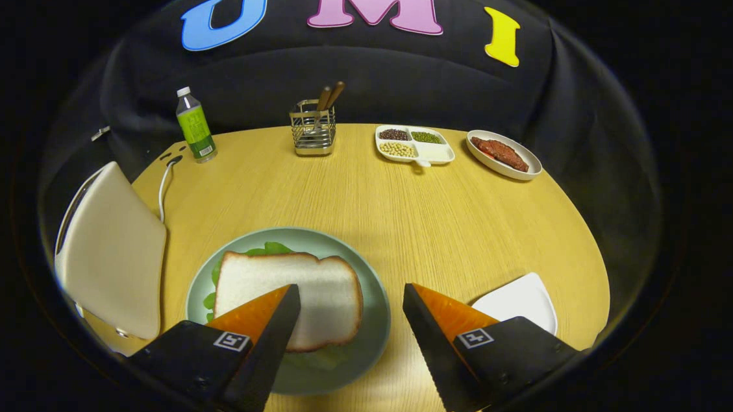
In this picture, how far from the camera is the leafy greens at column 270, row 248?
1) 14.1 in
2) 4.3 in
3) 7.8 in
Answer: 3
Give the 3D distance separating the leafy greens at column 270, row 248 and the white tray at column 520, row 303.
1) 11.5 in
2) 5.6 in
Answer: 1
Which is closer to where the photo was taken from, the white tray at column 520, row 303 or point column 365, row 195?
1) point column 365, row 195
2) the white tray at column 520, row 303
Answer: 2
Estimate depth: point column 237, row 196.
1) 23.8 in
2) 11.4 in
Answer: 2
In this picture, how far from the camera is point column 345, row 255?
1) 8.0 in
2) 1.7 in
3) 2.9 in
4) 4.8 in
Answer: 1
